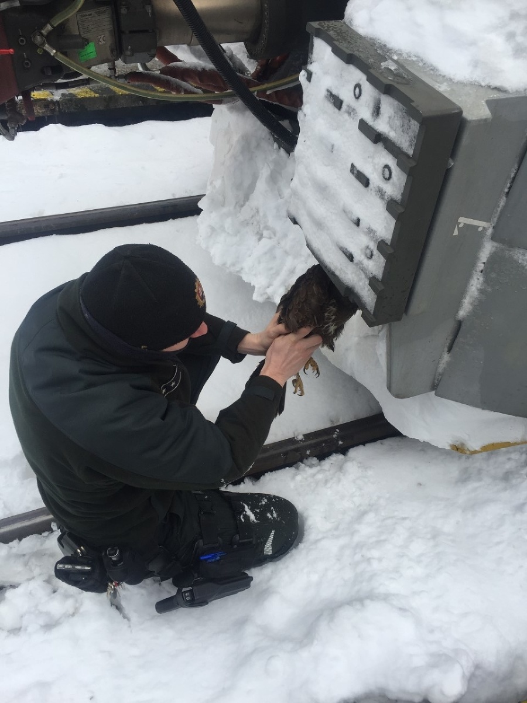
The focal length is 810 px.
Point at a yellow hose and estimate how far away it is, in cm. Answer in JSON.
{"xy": [167, 95], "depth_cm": 267.6}
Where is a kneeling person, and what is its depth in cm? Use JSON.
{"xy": [147, 413], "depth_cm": 180.6}
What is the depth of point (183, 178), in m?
3.920
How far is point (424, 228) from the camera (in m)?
1.796
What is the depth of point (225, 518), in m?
2.380
